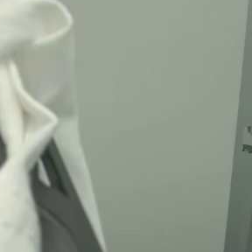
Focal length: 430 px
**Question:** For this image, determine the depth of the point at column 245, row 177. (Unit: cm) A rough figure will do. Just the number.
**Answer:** 63

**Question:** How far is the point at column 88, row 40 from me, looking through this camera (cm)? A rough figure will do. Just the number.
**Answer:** 52

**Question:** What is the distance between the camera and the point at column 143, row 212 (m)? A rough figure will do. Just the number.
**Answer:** 0.62

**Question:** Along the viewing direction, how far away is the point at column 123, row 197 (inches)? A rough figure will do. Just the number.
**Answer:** 24

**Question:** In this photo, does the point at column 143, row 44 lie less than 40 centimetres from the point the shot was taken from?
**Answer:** No

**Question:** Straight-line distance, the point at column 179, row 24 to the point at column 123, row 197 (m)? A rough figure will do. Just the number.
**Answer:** 0.24

